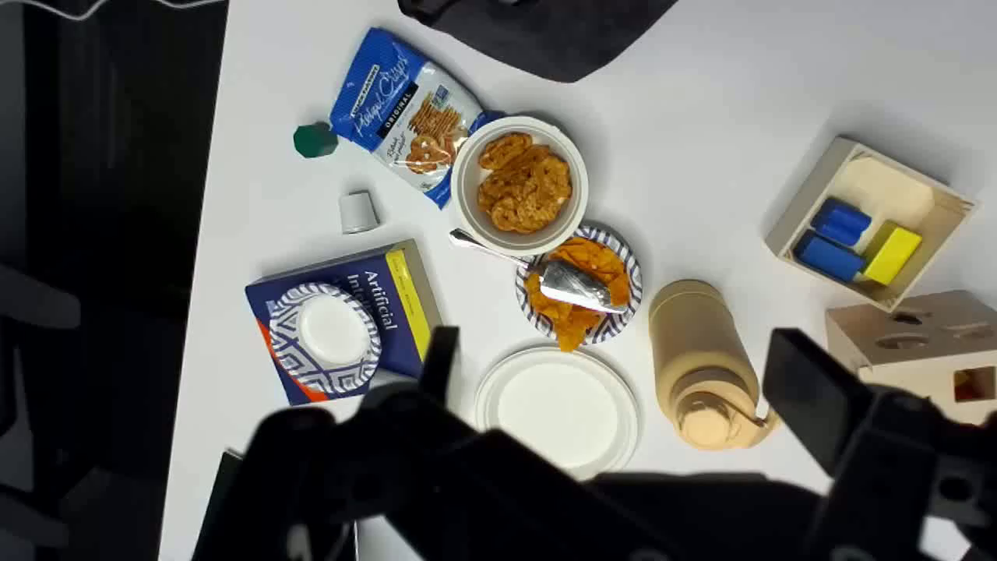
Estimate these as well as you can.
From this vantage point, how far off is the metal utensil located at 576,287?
Roughly 0.685 metres.
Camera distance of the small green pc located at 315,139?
Roughly 0.678 metres.
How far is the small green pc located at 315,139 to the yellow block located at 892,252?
Roughly 0.654 metres.
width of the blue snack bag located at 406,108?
Roughly 0.155 metres.
